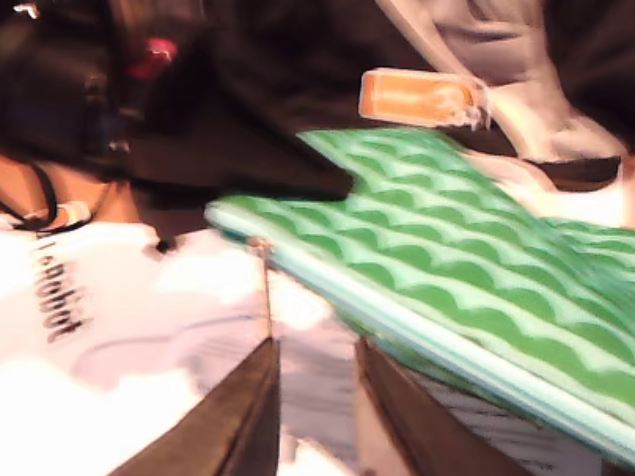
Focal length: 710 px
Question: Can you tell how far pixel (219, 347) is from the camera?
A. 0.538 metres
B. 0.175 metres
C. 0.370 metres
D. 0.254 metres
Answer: C. 0.370 metres

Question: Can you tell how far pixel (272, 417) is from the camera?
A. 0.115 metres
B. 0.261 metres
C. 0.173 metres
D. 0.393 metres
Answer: A. 0.115 metres

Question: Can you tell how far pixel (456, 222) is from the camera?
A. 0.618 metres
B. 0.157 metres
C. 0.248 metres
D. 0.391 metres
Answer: C. 0.248 metres

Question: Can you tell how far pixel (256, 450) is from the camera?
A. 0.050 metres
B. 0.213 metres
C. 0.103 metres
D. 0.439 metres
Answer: C. 0.103 metres

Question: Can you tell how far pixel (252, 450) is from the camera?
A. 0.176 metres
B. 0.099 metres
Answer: B. 0.099 metres

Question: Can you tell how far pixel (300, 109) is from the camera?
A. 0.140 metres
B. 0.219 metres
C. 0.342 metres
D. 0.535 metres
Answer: D. 0.535 metres

